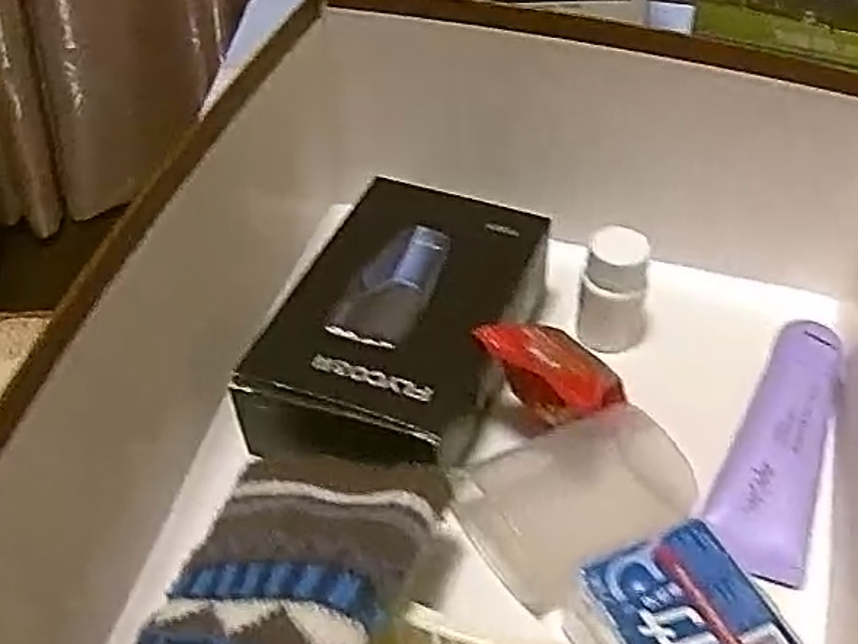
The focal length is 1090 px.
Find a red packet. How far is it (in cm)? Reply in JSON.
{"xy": [557, 383], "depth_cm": 36.7}
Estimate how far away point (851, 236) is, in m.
0.44
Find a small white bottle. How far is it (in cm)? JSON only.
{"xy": [615, 284], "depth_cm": 41.3}
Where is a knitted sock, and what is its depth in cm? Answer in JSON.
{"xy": [273, 619], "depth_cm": 29.4}
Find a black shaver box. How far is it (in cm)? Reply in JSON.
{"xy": [389, 340], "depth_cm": 37.2}
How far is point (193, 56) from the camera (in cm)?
149.0
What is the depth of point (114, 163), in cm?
154.8
